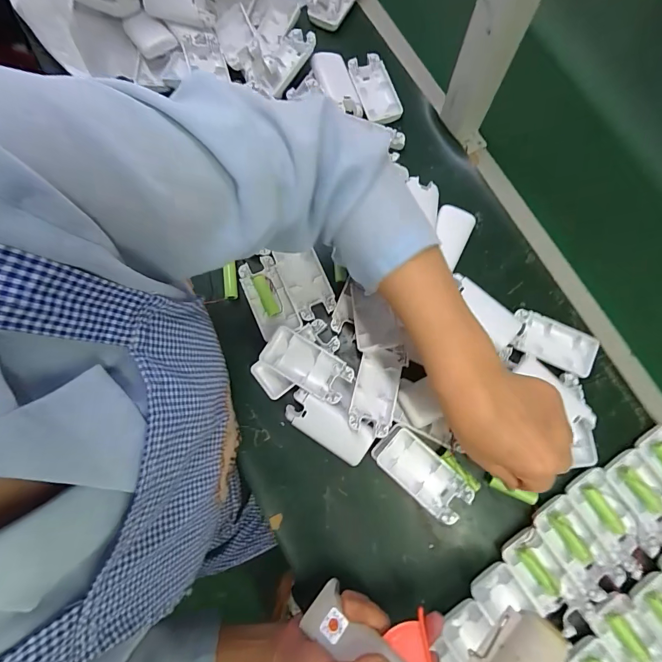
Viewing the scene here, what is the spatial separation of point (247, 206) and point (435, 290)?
0.141m

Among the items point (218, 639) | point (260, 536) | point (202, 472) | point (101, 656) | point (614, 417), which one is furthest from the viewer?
point (260, 536)

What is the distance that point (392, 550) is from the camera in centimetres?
36.4

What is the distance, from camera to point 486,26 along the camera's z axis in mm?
337

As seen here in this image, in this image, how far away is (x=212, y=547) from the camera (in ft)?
1.392

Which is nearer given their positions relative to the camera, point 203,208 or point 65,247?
point 65,247

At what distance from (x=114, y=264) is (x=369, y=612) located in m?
0.339

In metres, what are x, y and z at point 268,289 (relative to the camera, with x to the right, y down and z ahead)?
(-0.069, -0.046, 0.416)

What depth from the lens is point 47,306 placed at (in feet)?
0.580

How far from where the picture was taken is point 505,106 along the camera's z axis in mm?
574

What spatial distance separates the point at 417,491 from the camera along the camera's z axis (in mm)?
349

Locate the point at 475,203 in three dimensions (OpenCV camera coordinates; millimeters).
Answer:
(175, -153, 436)

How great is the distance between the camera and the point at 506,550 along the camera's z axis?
0.346m

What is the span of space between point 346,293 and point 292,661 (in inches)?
13.53

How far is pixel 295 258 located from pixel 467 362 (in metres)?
0.244

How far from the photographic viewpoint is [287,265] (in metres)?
0.426

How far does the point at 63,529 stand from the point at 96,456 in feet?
0.127

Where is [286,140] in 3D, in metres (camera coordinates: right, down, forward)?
(-0.028, -0.122, 0.239)

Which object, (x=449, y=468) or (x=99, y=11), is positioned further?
(x=99, y=11)

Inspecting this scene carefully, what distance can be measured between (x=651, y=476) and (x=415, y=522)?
0.814 ft

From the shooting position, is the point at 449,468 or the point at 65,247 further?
the point at 449,468

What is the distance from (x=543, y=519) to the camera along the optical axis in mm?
356

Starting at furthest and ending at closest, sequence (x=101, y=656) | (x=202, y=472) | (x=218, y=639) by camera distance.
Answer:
(x=218, y=639) → (x=202, y=472) → (x=101, y=656)
